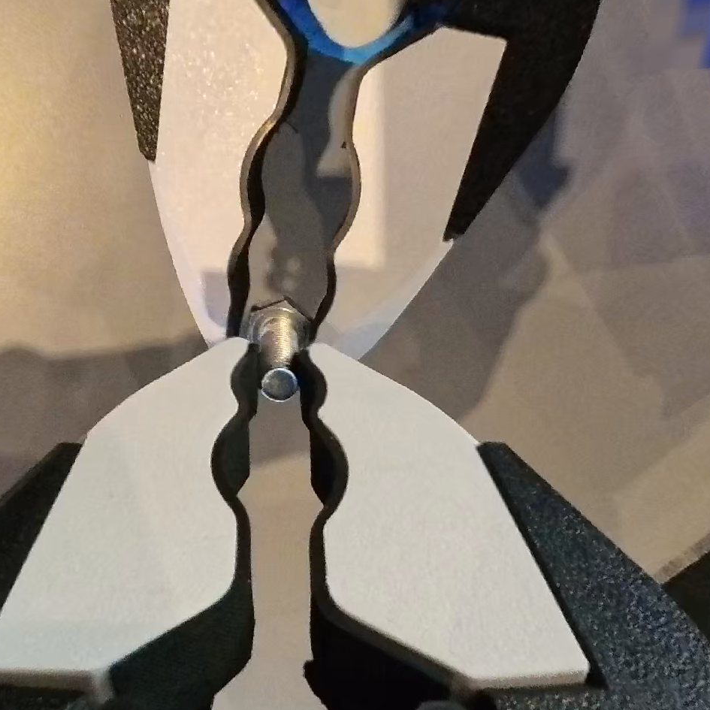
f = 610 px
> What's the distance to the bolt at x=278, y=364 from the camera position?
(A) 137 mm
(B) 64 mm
(A) 137 mm
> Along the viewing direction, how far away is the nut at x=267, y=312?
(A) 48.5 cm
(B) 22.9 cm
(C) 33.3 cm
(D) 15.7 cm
(D) 15.7 cm
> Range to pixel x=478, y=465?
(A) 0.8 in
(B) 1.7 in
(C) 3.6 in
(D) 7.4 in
(C) 3.6 in
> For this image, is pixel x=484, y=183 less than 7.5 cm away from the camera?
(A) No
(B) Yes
(A) No
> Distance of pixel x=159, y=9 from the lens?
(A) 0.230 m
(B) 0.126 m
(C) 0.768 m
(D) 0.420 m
(B) 0.126 m
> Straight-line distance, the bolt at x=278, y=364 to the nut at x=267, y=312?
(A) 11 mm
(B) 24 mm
(B) 24 mm
